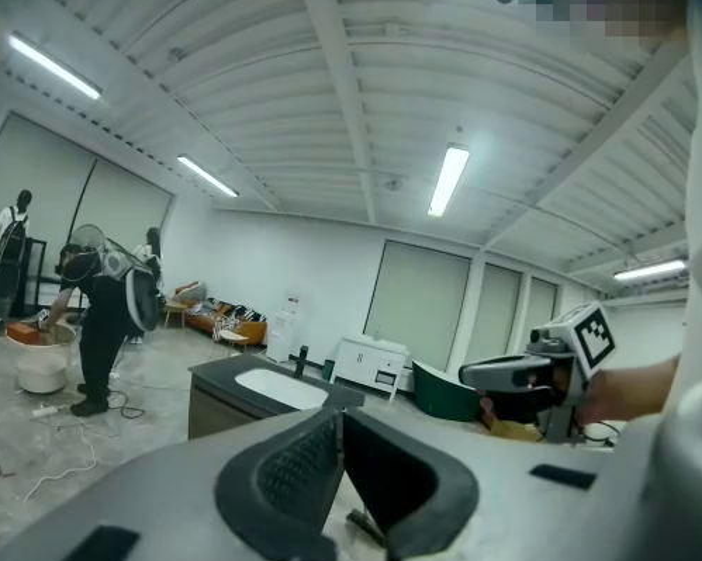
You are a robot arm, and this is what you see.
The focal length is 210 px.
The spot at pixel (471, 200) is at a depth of 99.6 in.
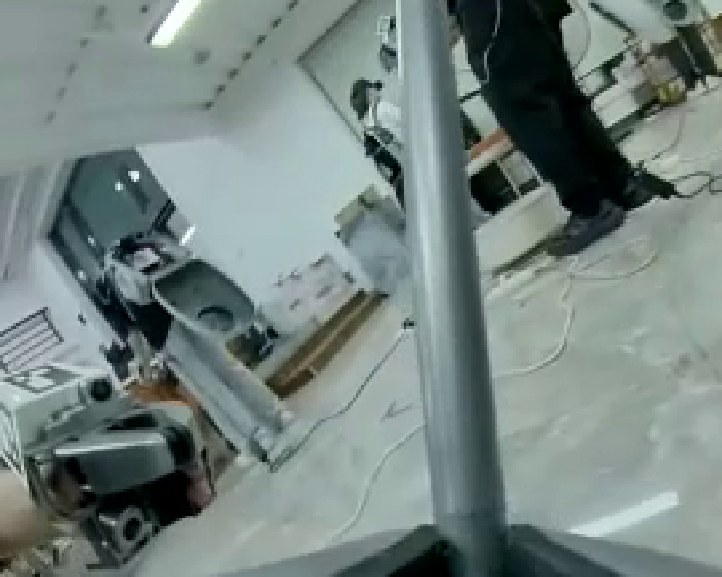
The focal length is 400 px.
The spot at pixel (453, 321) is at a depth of 4.2 in.
